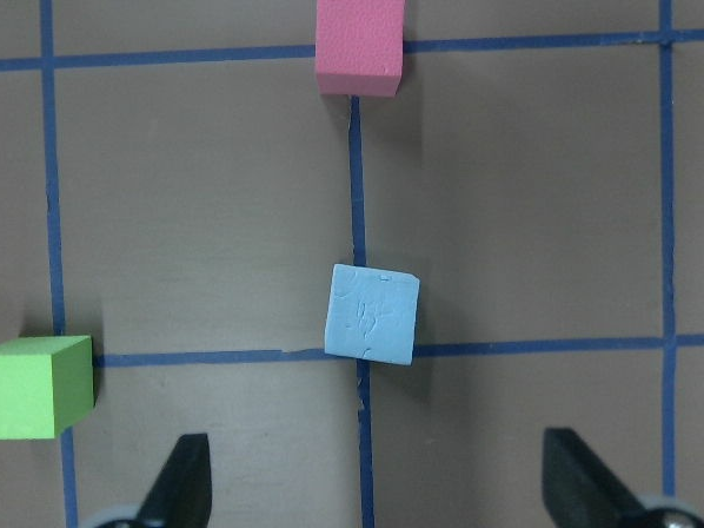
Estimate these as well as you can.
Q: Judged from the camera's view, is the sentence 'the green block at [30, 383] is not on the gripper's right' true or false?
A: true
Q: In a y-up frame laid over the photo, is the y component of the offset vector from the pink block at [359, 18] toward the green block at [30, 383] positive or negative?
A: negative
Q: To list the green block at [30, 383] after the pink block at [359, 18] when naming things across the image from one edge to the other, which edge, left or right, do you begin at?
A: right
